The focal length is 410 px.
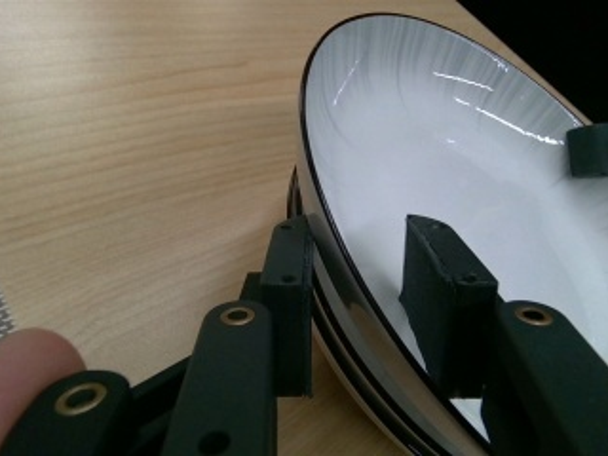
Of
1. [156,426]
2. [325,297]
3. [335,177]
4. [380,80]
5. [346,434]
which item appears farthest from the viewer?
[380,80]

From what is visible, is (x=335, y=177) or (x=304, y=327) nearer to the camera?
(x=304, y=327)

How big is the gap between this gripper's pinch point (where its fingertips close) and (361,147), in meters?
0.073

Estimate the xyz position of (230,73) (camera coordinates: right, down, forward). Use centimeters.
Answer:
(-4.0, -8.5, 22.8)

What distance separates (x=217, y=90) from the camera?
0.216 m

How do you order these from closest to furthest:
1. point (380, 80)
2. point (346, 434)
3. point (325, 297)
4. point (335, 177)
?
point (325, 297)
point (346, 434)
point (335, 177)
point (380, 80)

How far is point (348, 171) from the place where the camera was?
0.165 metres

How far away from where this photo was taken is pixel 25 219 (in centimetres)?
14.2

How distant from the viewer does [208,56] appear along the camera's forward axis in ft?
0.753

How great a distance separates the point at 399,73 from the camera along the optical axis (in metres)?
0.186

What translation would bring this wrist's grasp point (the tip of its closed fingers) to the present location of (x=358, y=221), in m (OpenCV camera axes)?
(0.005, -0.010, 0.041)

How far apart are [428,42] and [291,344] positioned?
0.544 feet

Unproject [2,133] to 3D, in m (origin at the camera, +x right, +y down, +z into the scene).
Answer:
(-0.112, -0.035, 0.157)

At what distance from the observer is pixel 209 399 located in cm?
5.3

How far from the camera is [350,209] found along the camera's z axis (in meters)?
0.156

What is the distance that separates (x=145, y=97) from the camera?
7.65 inches

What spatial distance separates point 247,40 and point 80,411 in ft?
0.795

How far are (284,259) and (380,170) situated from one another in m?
0.103

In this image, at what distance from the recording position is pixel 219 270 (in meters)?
0.157

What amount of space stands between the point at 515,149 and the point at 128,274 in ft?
0.600

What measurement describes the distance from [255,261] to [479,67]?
0.469 feet

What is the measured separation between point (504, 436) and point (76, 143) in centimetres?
17.3

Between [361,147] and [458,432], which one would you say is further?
[361,147]

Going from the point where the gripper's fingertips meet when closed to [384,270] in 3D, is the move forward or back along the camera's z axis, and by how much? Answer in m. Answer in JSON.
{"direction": "forward", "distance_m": 0.031}

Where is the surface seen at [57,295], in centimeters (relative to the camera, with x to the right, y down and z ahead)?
(-7.7, 2.1, 13.2)

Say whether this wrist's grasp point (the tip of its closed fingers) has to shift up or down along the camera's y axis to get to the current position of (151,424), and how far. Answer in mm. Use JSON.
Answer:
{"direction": "down", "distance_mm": 23}

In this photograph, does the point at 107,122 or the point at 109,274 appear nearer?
the point at 109,274
